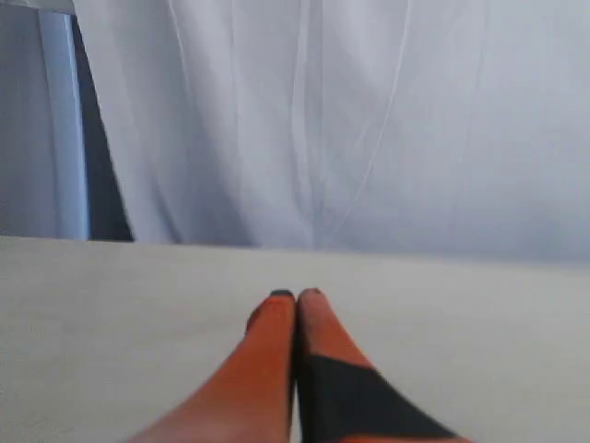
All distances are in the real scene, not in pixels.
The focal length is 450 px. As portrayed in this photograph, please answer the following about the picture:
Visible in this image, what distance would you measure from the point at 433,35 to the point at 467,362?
46.0 centimetres

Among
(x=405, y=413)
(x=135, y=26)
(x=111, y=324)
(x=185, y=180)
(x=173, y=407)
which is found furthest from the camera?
(x=185, y=180)

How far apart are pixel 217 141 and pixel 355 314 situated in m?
0.365

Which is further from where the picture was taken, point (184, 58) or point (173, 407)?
point (184, 58)

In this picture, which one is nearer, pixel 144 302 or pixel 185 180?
pixel 144 302

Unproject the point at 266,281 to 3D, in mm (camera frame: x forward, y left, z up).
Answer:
(635, 38, -112)

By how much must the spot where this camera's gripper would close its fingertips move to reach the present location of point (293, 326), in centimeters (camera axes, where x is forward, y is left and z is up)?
(-2.5, 0.2, 0.6)

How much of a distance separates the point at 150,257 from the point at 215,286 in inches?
4.87

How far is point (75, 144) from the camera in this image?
747 mm

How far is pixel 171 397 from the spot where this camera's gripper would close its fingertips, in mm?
337

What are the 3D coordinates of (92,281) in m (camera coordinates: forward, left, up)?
(0.580, 0.255, -0.101)

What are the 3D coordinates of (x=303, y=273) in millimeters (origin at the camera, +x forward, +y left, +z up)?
(672, -15, -108)

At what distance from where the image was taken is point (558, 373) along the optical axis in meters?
0.519

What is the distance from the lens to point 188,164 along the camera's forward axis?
0.779m

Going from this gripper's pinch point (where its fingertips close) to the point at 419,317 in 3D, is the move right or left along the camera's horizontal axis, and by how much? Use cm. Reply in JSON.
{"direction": "right", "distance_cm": 16.2}

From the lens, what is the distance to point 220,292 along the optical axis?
1.941 ft

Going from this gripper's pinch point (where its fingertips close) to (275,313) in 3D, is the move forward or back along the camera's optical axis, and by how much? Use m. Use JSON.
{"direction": "back", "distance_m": 0.020}

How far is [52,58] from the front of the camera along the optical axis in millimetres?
702

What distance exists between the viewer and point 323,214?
0.815 m

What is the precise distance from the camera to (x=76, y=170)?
759mm

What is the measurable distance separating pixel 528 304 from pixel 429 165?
26.6 centimetres

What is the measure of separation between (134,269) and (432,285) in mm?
434

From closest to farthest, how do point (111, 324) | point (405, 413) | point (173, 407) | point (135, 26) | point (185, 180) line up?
point (405, 413) < point (173, 407) < point (111, 324) < point (135, 26) < point (185, 180)

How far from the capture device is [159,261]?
2.141ft

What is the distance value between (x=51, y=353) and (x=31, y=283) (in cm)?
14.9

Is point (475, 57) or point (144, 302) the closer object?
point (144, 302)

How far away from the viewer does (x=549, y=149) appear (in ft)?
2.561
